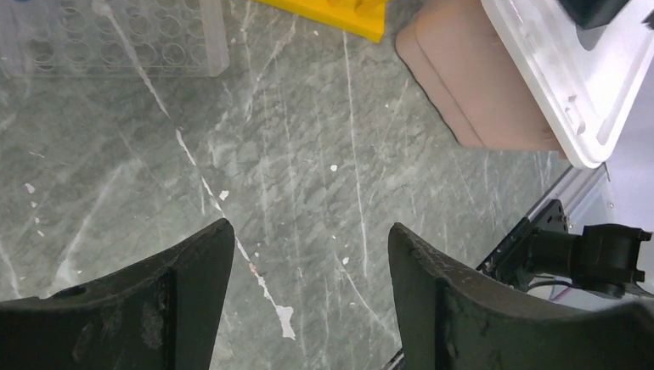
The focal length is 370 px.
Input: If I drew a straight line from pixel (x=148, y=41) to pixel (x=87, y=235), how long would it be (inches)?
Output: 5.8 inches
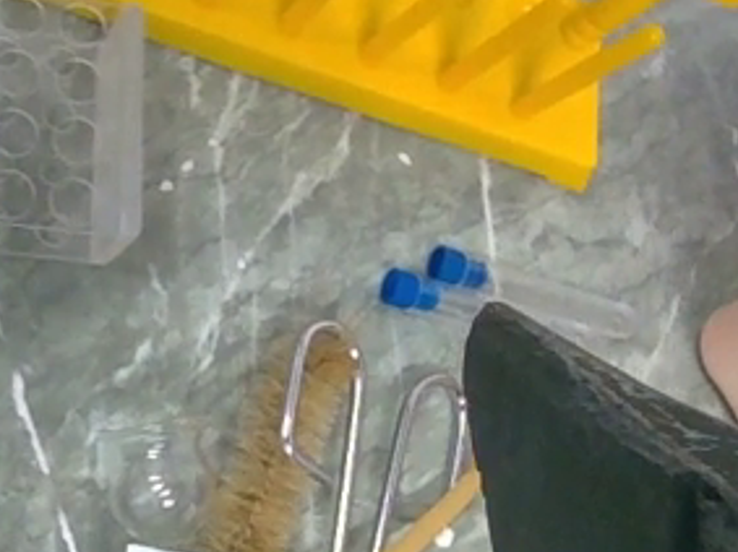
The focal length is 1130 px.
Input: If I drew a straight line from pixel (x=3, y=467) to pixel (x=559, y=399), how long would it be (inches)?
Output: 9.4 inches
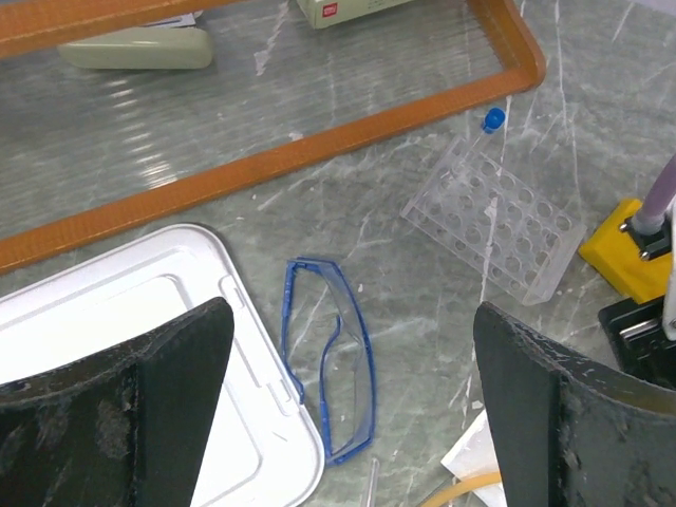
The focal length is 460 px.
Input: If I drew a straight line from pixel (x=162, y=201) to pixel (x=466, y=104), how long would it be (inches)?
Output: 10.2 inches
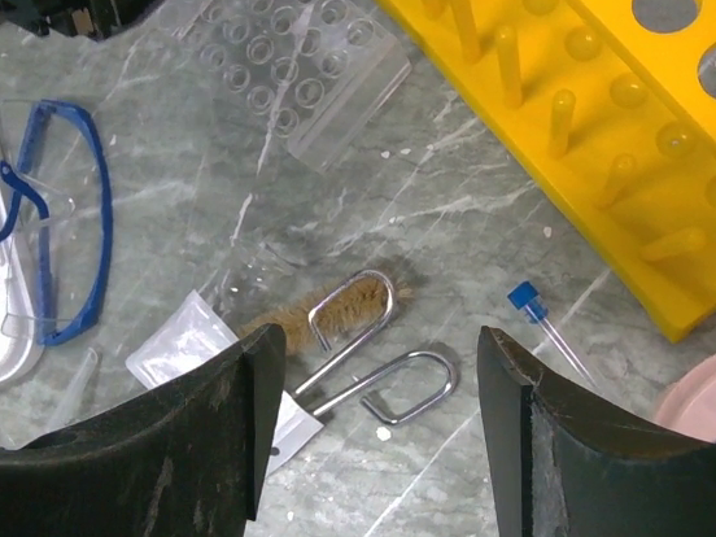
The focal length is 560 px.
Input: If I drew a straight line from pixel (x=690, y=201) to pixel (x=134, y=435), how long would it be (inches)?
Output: 9.6 inches
